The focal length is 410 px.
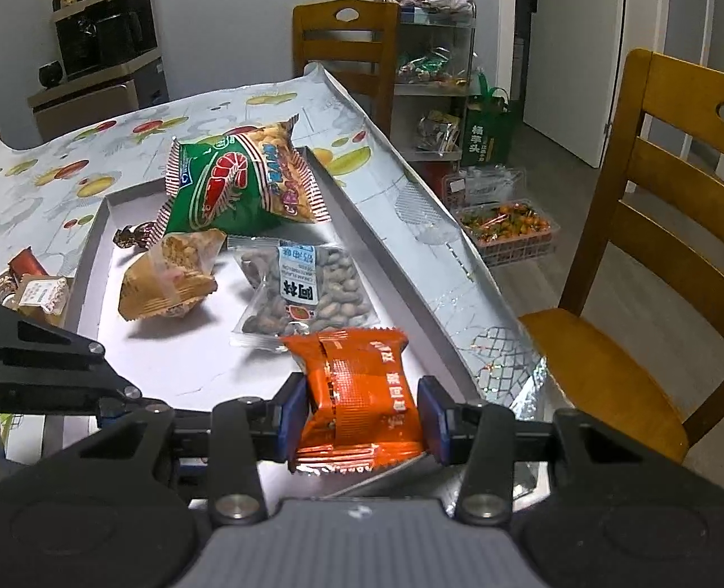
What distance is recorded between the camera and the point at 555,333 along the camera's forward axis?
0.653 metres

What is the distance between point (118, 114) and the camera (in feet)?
3.460

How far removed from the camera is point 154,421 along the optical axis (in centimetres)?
8.5

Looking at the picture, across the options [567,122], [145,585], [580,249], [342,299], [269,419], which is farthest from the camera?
[567,122]

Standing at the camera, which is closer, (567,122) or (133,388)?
(133,388)

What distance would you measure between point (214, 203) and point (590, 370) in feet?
1.928

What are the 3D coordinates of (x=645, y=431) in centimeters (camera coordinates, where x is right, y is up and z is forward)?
(41.3, -20.3, 48.8)

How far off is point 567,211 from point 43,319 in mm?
2011

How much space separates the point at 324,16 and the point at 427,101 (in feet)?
1.683

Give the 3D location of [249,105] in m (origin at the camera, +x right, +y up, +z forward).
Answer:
(-0.185, 0.310, 0.627)

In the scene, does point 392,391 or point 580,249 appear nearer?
point 392,391

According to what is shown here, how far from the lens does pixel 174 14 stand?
1173 mm

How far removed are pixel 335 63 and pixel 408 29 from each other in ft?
0.970

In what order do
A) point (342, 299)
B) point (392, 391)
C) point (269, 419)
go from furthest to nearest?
point (342, 299), point (392, 391), point (269, 419)

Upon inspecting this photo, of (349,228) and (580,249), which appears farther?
(580,249)

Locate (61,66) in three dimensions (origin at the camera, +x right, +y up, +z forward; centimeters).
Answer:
(-106.1, 79.4, 102.8)

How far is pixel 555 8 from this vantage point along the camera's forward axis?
77.03 inches

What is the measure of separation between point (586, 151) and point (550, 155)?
246 mm

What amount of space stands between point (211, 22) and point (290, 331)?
1.520 m

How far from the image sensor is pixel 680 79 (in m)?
0.415

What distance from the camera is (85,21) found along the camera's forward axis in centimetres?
101.9

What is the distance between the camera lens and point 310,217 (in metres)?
0.292

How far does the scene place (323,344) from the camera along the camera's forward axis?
151 millimetres
